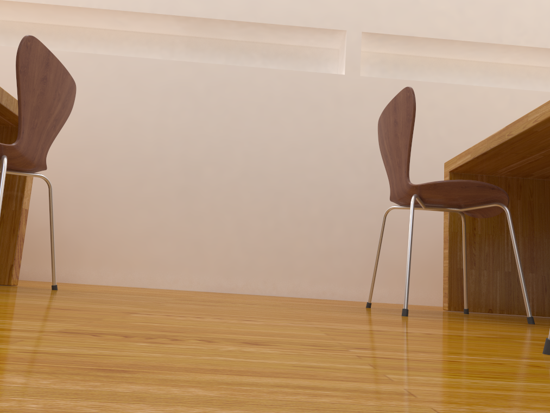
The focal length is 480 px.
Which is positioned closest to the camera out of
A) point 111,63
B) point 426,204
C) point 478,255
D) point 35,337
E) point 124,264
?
point 35,337

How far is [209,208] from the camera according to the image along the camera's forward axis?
2.47 metres

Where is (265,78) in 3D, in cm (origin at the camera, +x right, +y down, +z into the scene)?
(-5, -69, 260)

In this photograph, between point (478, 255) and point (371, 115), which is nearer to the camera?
point (478, 255)

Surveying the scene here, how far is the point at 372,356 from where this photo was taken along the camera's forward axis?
0.51 m

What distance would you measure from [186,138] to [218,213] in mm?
432

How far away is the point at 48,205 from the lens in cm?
243

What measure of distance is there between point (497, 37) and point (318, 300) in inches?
70.8

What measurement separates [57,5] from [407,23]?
192 centimetres

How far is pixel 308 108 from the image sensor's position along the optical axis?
2.59m

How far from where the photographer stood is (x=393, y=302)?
8.05 feet

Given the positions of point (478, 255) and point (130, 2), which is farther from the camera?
point (130, 2)

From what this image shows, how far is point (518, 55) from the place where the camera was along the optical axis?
281 cm

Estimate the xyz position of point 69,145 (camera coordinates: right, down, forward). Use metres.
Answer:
(-1.06, -0.32, 2.48)

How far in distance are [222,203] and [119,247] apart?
0.56m

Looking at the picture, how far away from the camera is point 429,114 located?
262 centimetres

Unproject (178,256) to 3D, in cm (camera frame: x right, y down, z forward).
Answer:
(-49, 25, 243)

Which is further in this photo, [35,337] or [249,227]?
[249,227]

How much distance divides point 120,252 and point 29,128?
1148mm

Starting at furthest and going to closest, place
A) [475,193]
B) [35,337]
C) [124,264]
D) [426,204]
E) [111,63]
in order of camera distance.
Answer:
[111,63], [124,264], [426,204], [475,193], [35,337]

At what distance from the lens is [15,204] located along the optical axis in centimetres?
167

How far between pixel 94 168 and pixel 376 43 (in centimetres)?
171

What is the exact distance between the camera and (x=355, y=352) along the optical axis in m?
0.52
